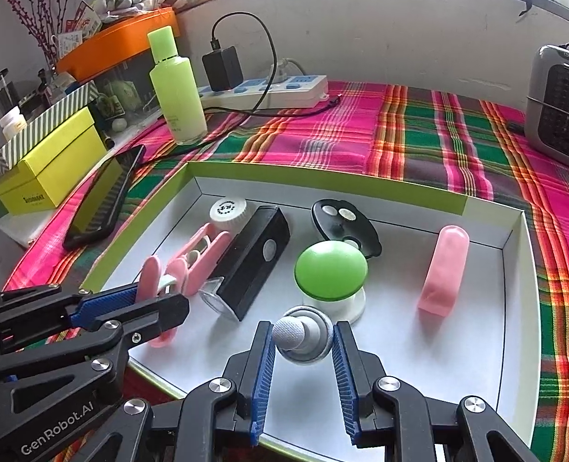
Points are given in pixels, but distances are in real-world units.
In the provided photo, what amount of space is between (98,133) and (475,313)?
0.547 metres

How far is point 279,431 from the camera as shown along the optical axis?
105 millimetres

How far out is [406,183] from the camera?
0.151 meters

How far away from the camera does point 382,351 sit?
12.3 centimetres

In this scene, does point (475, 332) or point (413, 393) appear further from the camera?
point (475, 332)

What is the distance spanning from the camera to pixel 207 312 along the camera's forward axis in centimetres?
15.7

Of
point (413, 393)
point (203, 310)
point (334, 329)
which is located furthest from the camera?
point (203, 310)

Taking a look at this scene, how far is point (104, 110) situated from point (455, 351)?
2.218ft

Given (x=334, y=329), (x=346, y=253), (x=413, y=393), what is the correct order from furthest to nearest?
(x=346, y=253), (x=334, y=329), (x=413, y=393)

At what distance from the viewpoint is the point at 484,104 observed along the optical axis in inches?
12.31

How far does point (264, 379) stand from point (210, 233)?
0.118 m

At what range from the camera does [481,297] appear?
128mm

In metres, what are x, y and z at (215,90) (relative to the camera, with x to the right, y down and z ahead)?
(-0.108, -0.222, 0.400)

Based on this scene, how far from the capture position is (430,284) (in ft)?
0.395

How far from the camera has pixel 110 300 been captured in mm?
128

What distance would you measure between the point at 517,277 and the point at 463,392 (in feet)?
0.221

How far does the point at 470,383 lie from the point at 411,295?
0.058 metres

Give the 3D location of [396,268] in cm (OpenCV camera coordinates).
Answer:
(6.4, 2.1, 15.4)

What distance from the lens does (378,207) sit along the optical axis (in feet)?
0.562

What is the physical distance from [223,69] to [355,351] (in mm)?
413

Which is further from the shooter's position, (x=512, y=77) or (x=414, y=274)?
(x=512, y=77)

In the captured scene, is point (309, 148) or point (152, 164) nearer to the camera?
point (309, 148)

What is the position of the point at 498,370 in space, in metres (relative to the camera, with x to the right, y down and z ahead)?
(0.106, 0.066, 0.098)
